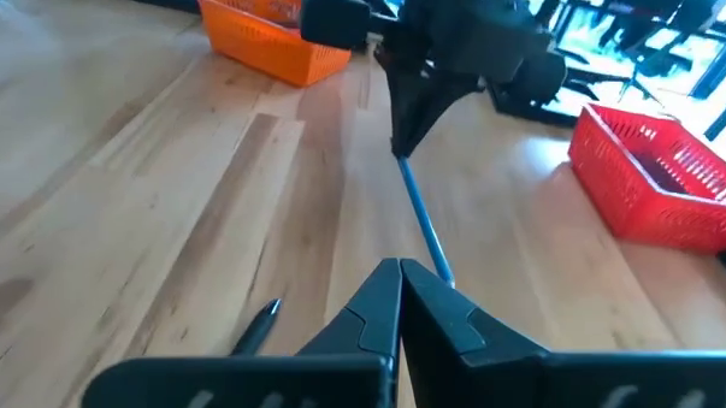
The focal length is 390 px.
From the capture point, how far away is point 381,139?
36.3 cm

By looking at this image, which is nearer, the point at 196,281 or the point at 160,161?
the point at 196,281

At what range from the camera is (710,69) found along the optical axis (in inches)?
115.24

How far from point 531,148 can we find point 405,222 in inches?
8.06

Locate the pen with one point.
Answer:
(421, 219)

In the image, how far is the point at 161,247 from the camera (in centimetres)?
22.4

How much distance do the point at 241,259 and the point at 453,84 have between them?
0.615 ft

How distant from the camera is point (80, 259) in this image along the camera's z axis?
20.8cm

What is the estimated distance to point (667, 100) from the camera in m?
3.038

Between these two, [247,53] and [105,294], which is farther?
[247,53]

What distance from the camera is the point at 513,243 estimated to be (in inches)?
11.29

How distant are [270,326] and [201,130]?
19.3 centimetres

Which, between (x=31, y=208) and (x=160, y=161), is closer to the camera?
(x=31, y=208)

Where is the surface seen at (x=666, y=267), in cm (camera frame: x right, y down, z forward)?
(23.6, 5.0, 29.9)

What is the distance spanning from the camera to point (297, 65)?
39.5cm

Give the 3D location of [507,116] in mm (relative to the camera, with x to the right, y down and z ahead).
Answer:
(170, -104, 459)

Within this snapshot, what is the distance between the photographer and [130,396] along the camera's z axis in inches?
1.41

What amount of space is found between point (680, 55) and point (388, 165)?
3613 mm
